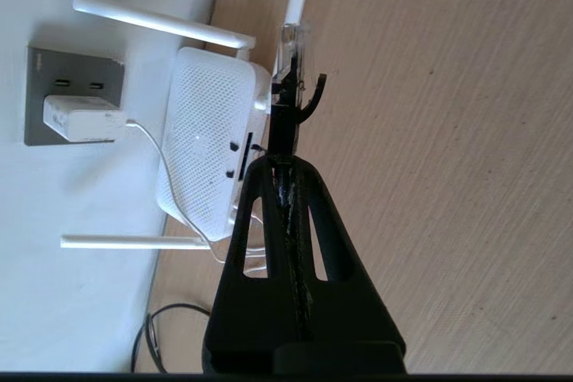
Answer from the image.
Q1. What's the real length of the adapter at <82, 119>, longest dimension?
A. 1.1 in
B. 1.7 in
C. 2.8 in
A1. C

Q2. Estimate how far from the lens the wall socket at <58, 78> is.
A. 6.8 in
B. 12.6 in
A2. B

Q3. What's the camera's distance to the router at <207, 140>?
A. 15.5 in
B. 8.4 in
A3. A

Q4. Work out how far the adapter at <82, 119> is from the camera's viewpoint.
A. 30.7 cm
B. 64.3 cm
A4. A

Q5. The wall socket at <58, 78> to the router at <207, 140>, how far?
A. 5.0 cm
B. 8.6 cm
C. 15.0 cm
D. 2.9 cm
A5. C

